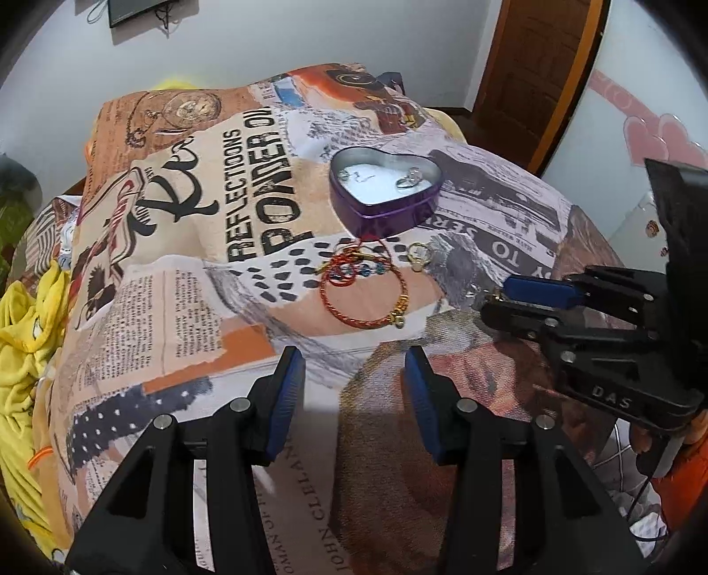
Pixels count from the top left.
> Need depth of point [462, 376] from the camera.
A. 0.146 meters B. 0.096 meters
A
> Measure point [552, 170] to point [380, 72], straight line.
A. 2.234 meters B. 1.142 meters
B
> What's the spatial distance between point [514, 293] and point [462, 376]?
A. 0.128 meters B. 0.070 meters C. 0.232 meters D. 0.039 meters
B
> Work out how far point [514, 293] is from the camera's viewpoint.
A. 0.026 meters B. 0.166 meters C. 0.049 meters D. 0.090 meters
B
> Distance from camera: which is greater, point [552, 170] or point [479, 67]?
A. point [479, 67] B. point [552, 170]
A
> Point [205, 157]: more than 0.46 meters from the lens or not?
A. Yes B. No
B
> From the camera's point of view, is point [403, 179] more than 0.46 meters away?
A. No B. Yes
A
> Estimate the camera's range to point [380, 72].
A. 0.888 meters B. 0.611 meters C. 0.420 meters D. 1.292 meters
D
